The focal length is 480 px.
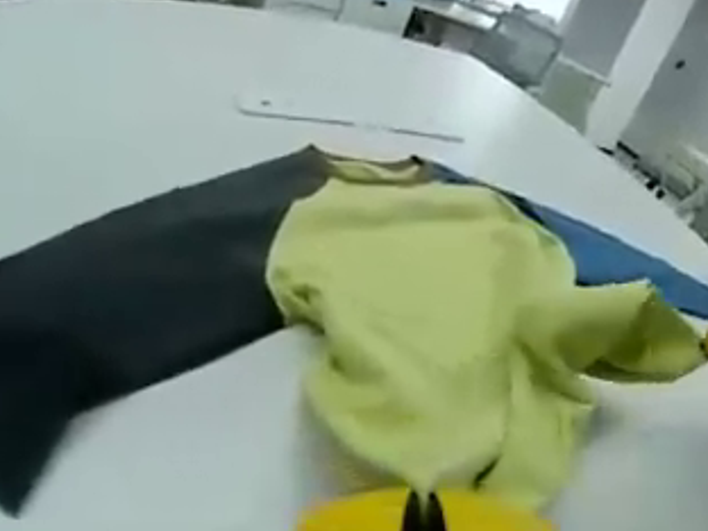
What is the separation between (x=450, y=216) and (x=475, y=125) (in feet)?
1.128

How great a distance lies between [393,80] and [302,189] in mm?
452

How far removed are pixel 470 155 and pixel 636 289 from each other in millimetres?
368

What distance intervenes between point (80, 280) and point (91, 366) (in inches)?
2.41

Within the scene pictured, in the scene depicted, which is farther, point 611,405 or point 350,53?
point 350,53

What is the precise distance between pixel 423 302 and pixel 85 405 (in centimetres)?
20.5

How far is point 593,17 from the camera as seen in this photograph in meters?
3.819

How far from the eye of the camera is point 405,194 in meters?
0.403

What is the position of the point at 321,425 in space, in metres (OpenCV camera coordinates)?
(-0.017, 0.077, 0.224)

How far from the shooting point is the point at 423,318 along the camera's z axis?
283 millimetres

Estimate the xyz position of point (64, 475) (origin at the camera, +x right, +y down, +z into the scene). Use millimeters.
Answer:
(-127, 86, 163)

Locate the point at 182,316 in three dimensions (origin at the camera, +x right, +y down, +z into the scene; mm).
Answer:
(-93, 26, 246)

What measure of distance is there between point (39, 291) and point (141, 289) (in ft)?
0.203

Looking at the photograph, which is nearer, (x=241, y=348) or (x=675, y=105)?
(x=241, y=348)

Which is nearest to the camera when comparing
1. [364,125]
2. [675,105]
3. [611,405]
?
[611,405]

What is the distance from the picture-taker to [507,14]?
2586 mm

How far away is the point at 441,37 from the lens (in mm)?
3260

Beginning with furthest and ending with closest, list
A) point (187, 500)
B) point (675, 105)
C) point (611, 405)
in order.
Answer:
point (675, 105), point (611, 405), point (187, 500)

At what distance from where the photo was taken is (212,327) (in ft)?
0.808

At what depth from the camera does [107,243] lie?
271 millimetres

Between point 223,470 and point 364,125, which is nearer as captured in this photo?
point 223,470

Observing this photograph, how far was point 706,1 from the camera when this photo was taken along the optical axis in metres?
3.644

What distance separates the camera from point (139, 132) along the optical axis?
0.394m
